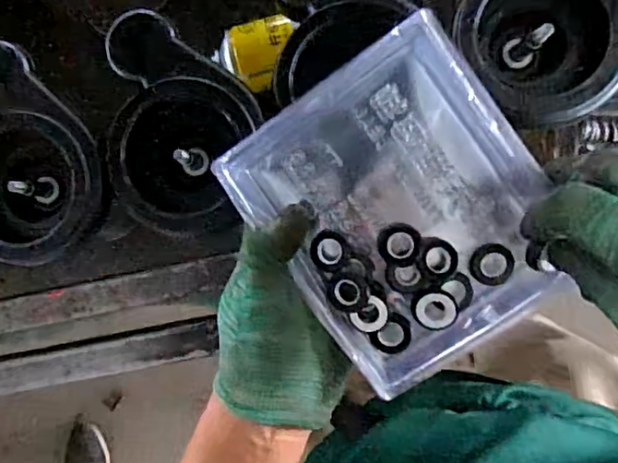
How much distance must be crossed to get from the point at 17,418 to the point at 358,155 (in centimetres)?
126.7

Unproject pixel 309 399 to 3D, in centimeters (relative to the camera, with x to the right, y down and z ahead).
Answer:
(0.0, 9.8, 33.4)

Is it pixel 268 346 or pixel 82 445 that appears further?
pixel 82 445

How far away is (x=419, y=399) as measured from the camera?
1.532ft

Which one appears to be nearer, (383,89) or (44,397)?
(383,89)

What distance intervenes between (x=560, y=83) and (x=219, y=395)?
1.068 feet

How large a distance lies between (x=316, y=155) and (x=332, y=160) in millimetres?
10

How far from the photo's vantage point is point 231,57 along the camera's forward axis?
52.2cm

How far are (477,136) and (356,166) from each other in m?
0.07

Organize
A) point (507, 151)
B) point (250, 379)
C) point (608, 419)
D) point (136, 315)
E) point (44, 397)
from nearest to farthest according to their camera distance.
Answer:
point (250, 379), point (507, 151), point (608, 419), point (136, 315), point (44, 397)

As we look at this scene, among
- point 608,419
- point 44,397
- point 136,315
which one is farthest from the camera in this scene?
point 44,397

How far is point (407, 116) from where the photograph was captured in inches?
13.74

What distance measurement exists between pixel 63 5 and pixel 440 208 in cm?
48.3

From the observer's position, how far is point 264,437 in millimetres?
335

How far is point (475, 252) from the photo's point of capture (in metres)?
0.36

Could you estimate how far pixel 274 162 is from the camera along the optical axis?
35.5cm

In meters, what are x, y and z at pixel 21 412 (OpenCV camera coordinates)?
(-0.683, 0.433, 1.292)

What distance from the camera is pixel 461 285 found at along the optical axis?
0.36 m

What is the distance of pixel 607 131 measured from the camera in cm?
54.9

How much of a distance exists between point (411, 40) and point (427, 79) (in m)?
0.03

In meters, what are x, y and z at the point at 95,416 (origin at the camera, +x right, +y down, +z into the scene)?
(-0.536, 0.465, 1.383)

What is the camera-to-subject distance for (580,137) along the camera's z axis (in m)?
0.55

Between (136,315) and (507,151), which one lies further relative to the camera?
(136,315)
